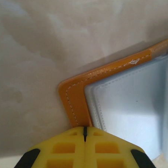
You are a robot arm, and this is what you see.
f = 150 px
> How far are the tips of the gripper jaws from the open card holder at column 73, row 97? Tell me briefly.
29 millimeters away.
